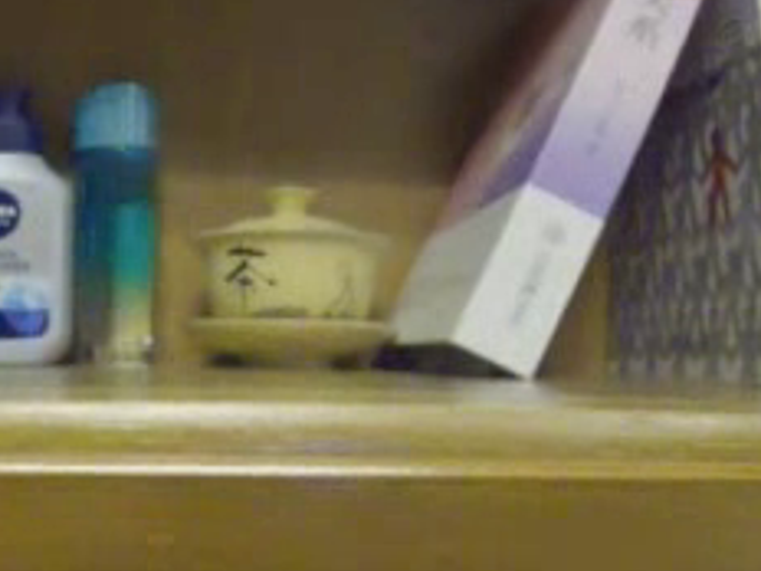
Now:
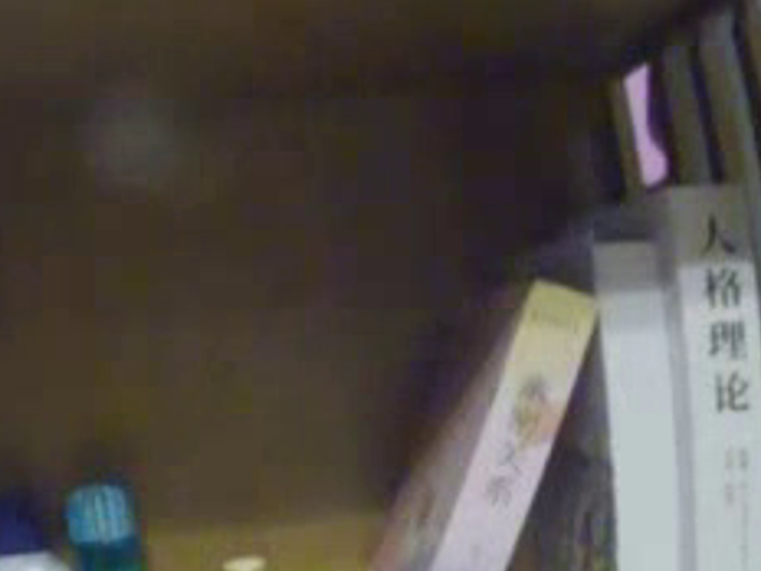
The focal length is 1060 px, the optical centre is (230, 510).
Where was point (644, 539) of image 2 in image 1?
out of view
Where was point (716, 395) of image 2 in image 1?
out of view
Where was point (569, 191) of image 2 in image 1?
out of view
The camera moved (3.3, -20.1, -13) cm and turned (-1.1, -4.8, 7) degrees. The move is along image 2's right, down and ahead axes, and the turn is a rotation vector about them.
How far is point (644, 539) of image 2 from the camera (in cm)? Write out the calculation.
In image 1: out of view, so can't triangulate
Estimated depth ≈ 42.4 cm
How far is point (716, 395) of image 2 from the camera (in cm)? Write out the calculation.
In image 1: out of view, so can't triangulate
Estimated depth ≈ 40.2 cm
